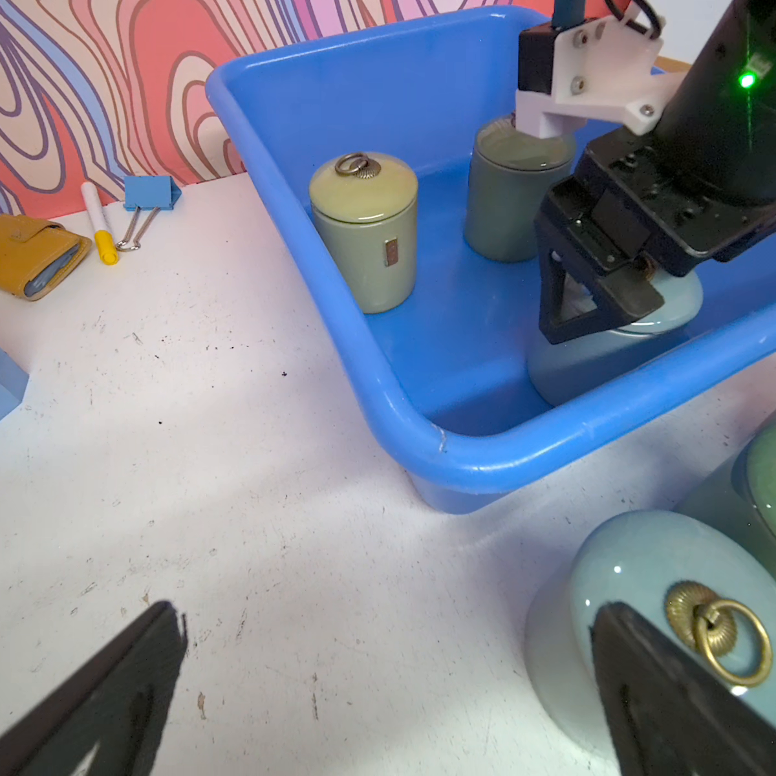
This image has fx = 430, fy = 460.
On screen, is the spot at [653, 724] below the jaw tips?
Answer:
Yes.
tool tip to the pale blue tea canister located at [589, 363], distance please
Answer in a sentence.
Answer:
The gap between the jaw tips and the pale blue tea canister located at [589, 363] is about 199 mm.
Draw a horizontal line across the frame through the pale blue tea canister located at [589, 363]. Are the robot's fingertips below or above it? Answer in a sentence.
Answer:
In the frame, the robot's fingertips are below the pale blue tea canister located at [589, 363].
